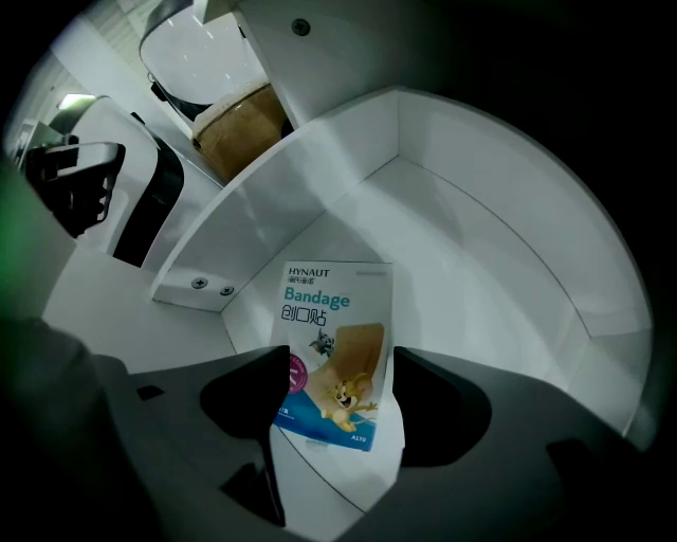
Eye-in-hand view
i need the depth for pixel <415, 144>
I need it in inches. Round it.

approx. 6 inches

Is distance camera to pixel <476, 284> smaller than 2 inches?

no

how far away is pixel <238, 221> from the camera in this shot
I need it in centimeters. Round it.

approx. 12 centimeters

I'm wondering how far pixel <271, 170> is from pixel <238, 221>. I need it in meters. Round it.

approx. 0.05 meters

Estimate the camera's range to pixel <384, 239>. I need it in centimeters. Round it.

approx. 14 centimeters

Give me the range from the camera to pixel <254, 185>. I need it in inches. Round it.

approx. 4 inches

